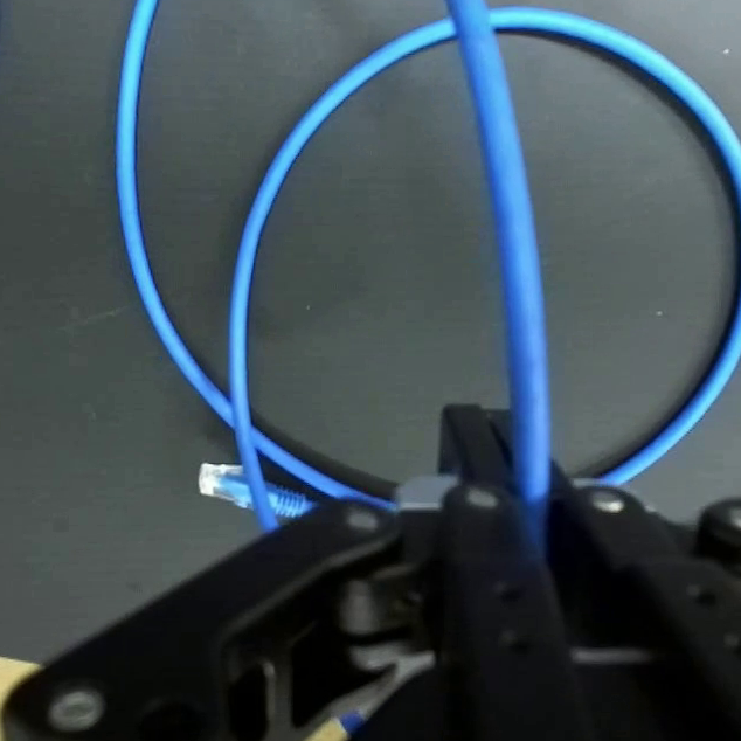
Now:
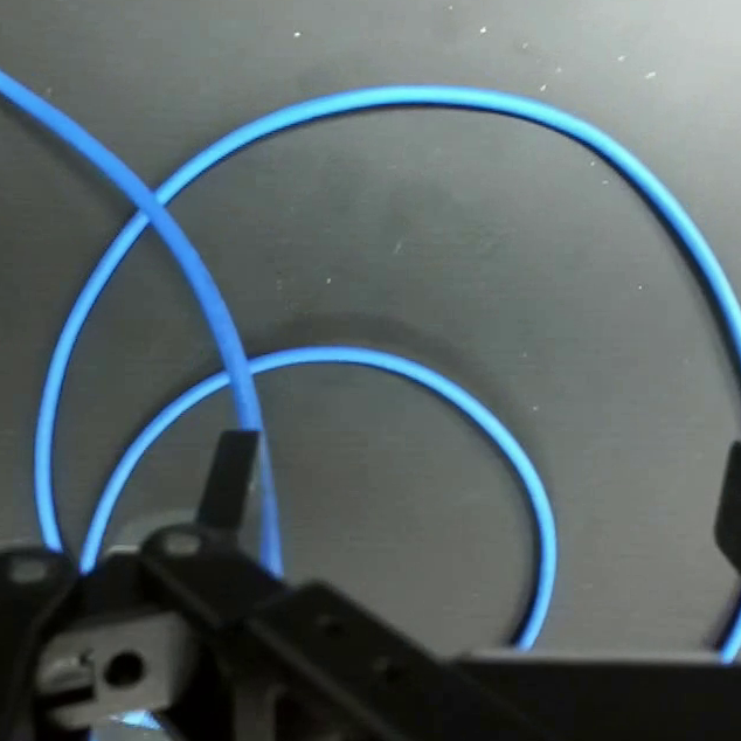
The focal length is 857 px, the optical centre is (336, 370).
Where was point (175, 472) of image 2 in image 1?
[282, 210]
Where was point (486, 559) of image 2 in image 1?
[669, 276]
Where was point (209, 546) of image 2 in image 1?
on the gripper
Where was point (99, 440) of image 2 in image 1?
[189, 180]
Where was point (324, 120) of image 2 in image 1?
out of view
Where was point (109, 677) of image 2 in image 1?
on the gripper
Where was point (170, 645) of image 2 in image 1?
on the gripper
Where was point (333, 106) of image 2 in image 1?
out of view
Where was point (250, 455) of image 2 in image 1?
on the gripper
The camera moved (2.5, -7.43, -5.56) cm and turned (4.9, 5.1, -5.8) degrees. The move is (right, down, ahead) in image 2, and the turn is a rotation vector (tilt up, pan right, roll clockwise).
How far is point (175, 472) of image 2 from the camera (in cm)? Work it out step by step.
Match in image 1: (282, 210)
Lens distortion: small
With the camera's turn undone = (282, 210) rotated by (-4.9, -5.1, 5.8) degrees = (219, 275)
Parallax in y = 275 - 472 = -197 px
Pixels from centre = 275 - 370 = -95 px
Depth = (focal length * move down - pixels from centre * move ahead) / parallax = (857 * (-7.43) - (-95) * (-5.56)) / (-197) = (-6367.51 - 528.2) / (-197) = -6895.71 / (-197) = 35.0 cm
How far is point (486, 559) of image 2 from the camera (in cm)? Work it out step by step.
Match in image 1: (669, 276)
Lens distortion: small
With the camera's turn undone = (669, 276) rotated by (-4.9, -5.1, 5.8) degrees = (587, 380)
Parallax in y = 380 - 559 = -179 px
Pixels from centre = 380 - 370 = 10 px
Depth = (focal length * move down - pixels from centre * move ahead) / parallax = (857 * (-7.43) - 10 * (-5.56)) / (-179) = (-6367.51 - (-55.6)) / (-179) = -6311.91 / (-179) = 35.3 cm
